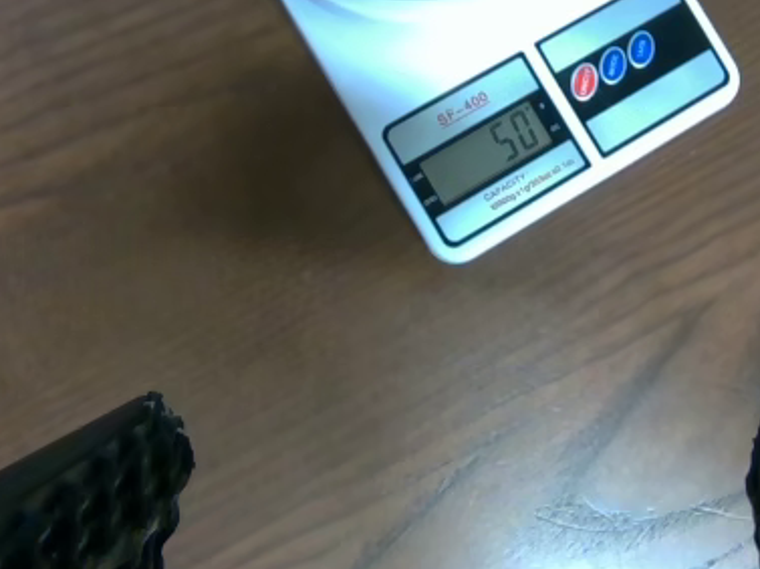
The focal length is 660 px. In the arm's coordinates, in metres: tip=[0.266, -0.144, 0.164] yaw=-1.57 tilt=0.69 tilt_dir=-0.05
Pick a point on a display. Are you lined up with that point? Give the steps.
Display: at (513, 138)
Spot straight below the gripper: (453, 396)
Offset right in the image ≈ 0.022 m
Offset up in the image ≈ 0.103 m
Image right, in the arm's axes = (cos(yaw), sin(yaw)) = (cos(-1.57), sin(-1.57)) = (0.001, -1.000)
Image up, in the arm's axes = (-sin(yaw), cos(yaw)) = (1.000, 0.001)
Move = offset right × image right + offset up × image up = 0.022 × (0.001, -1.000) + 0.103 × (1.000, 0.001) = (0.103, -0.022) m
New position = tip + move = (0.266, -0.144) + (0.103, -0.022) = (0.369, -0.166) m
Distance to move = √(0.103² + (-0.022)²) = 0.105 m
Lined up (within 0.02 m)? 0.105 ≥ 0.02, so no
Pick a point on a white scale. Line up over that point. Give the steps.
White scale: at (517, 83)
Spot straight below the gripper: (453, 396)
Offset right in the image ≈ 0.024 m
Offset up in the image ≈ 0.126 m
Image right, in the arm's axes = (cos(yaw), sin(yaw)) = (cos(-1.57), sin(-1.57)) = (0.001, -1.000)
Image up, in the arm's axes = (-sin(yaw), cos(yaw)) = (1.000, 0.001)
Move = offset right × image right + offset up × image up = 0.024 × (0.001, -1.000) + 0.126 × (1.000, 0.001) = (0.126, -0.024) m
New position = tip + move = (0.266, -0.144) + (0.126, -0.024) = (0.392, -0.168) m
Distance to move = √(0.126² + (-0.024)²) = 0.128 m
Lined up before the move (within 0.02 m)? 0.128 ≥ 0.02, so no
